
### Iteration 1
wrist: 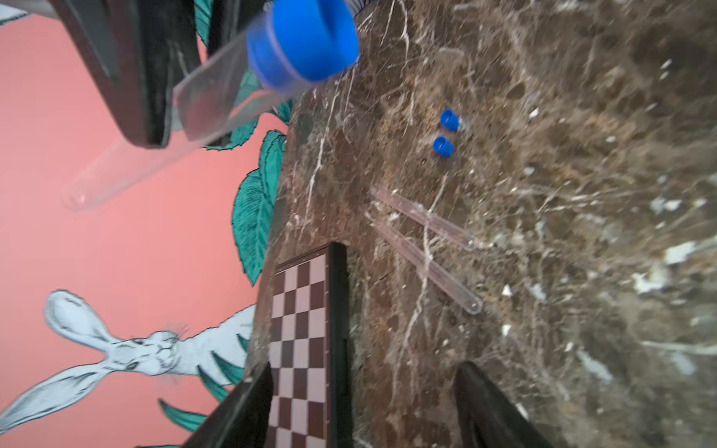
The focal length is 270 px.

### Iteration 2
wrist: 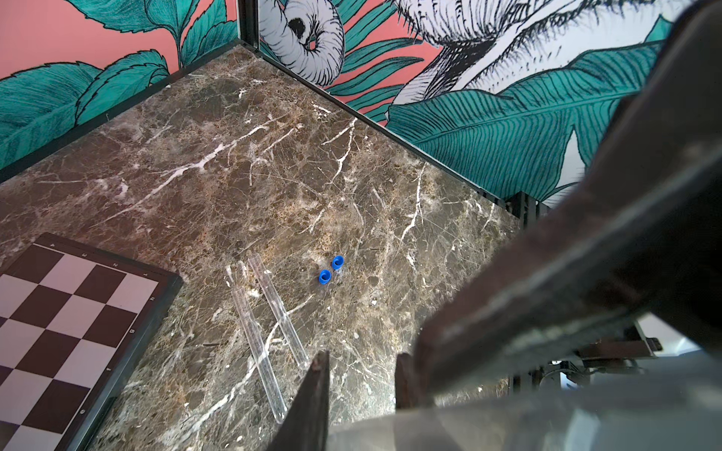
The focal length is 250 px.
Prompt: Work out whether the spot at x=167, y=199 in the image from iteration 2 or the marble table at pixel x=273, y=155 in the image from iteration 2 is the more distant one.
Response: The marble table at pixel x=273, y=155 in the image from iteration 2, it's more distant.

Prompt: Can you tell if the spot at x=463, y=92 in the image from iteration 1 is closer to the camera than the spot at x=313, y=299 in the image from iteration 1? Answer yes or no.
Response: yes


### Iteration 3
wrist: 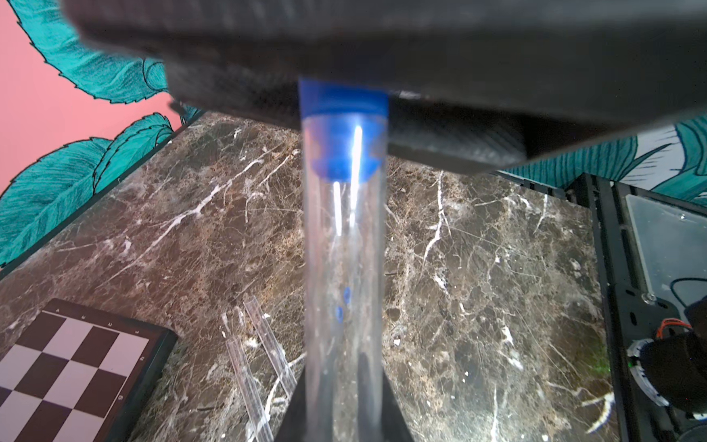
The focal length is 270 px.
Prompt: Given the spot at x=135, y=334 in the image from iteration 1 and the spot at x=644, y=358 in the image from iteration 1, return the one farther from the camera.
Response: That would be the spot at x=135, y=334 in the image from iteration 1.

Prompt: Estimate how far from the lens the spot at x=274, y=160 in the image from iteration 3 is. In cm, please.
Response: Somewhere near 47.3 centimetres.


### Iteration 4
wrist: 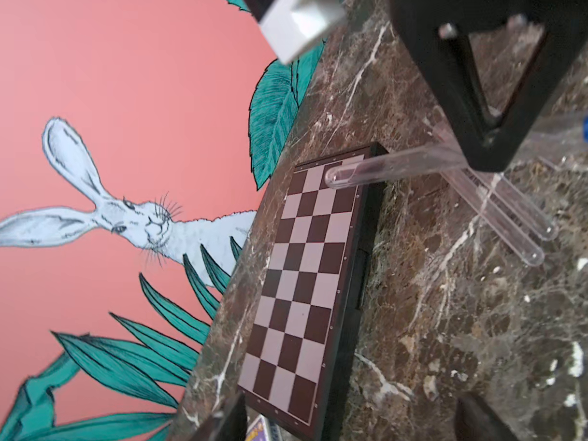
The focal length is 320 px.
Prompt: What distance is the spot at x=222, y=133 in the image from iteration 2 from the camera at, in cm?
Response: About 43.4 centimetres.

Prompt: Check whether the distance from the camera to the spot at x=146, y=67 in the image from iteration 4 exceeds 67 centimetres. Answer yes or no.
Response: no

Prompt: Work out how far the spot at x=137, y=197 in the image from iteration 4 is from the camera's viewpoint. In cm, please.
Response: Roughly 51.4 centimetres from the viewpoint.

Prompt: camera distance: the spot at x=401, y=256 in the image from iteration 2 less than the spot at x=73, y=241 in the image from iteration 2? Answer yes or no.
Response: no

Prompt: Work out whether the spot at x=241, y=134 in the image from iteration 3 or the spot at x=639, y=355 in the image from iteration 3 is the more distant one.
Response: I think the spot at x=241, y=134 in the image from iteration 3.

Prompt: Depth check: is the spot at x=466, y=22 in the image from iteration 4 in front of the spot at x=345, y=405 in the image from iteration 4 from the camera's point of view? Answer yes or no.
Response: yes

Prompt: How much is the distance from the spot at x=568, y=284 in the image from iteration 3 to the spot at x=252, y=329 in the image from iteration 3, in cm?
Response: Roughly 42.0 centimetres.

